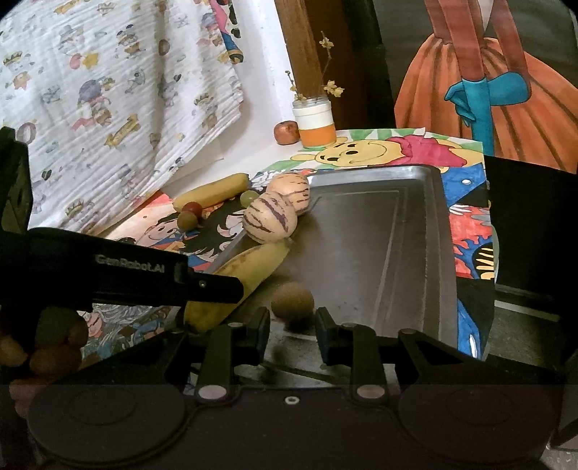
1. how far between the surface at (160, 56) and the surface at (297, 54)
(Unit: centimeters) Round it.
Straight line: 33 cm.
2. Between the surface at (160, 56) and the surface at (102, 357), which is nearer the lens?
I'd say the surface at (102, 357).
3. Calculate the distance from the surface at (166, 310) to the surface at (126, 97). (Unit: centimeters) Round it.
36 cm or so.
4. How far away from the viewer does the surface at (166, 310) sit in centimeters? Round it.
22 cm from the camera.
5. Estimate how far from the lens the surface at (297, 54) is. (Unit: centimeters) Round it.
Roughly 53 cm from the viewpoint.
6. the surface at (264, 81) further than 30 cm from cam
yes
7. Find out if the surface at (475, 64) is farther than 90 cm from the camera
no
